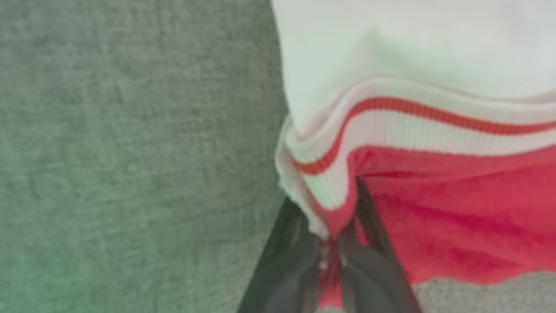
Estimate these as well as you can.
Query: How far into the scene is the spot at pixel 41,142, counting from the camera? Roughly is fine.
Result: roughly 7cm
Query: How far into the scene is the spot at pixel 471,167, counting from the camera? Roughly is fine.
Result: roughly 8cm
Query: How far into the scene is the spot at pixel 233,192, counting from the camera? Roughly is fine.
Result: roughly 8cm
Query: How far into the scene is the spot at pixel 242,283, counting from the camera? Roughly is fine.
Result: roughly 9cm
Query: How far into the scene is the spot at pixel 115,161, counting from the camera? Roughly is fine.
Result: roughly 8cm
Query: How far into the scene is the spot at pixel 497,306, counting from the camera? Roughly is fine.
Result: roughly 12cm
